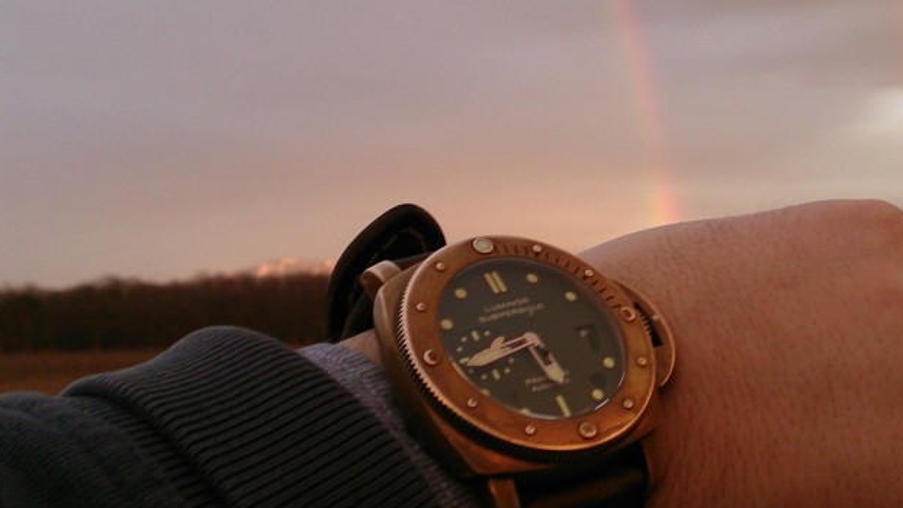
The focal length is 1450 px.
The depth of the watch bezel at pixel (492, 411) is 22.2 cm.
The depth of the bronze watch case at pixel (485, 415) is 22.0 cm.
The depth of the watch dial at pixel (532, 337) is 24.4 cm.
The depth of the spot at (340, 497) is 19.7 cm.
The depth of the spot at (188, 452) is 19.1 cm.
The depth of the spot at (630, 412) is 22.9 cm.
